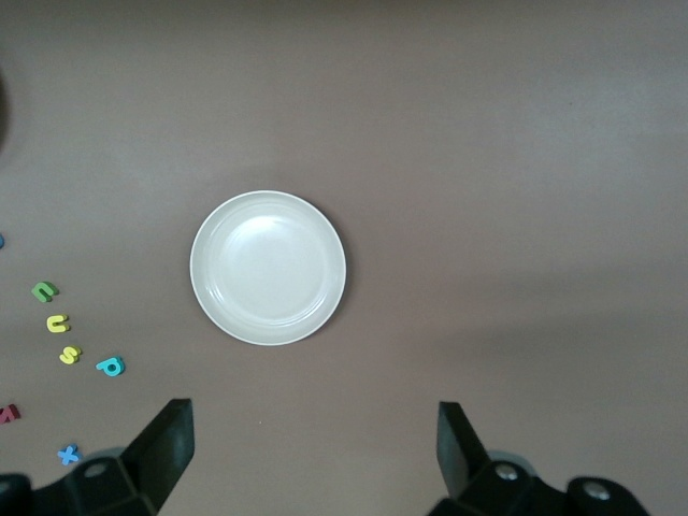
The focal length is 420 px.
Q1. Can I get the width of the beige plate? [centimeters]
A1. 20.0

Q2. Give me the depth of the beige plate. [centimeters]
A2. 54.6

